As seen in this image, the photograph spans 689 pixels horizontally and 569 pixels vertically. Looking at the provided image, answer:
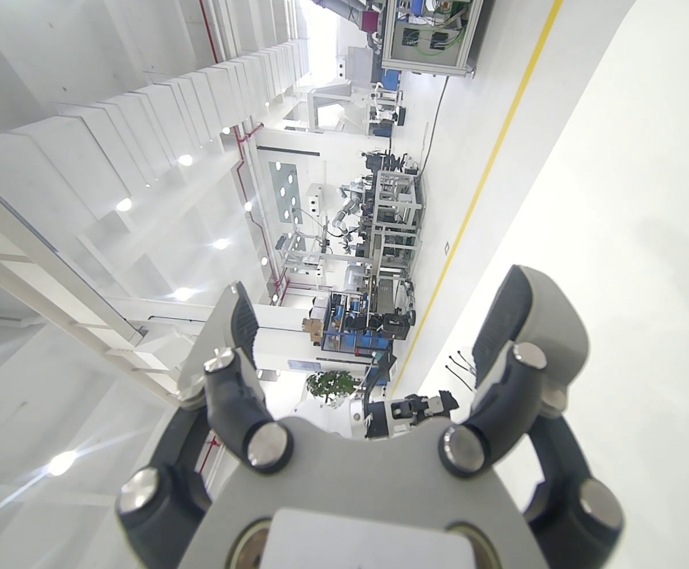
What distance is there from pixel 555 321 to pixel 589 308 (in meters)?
0.234

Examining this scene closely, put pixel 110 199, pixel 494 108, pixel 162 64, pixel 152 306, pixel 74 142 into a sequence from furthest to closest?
pixel 152 306 > pixel 162 64 > pixel 110 199 > pixel 74 142 > pixel 494 108

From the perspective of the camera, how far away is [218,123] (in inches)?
150.80

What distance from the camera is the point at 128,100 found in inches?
109.12

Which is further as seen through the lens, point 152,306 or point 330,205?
point 330,205

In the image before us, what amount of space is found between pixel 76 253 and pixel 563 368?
4733mm

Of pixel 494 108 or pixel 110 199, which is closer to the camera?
pixel 494 108

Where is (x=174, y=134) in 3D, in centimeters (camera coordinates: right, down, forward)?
(-212.1, -190.3, 330.6)

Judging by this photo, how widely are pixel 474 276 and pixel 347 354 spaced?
4089 mm

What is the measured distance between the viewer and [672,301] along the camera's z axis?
0.162 meters

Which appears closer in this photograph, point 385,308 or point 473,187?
point 473,187

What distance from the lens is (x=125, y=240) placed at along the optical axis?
3.713 m

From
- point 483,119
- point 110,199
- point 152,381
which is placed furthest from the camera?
point 152,381

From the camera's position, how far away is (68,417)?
434.5 centimetres

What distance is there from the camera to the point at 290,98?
5667mm

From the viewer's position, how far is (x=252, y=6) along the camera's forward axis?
4096 millimetres

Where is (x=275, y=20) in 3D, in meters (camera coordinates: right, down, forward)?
(-1.321, -5.136, 4.736)

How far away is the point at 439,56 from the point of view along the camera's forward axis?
2289 millimetres

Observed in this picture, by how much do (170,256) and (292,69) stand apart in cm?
431.4

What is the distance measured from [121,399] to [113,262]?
2.868 metres

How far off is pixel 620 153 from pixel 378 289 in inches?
181.37

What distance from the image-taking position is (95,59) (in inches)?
120.28

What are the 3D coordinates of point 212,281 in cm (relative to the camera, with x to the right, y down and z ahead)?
(-273.7, -10.7, 567.6)
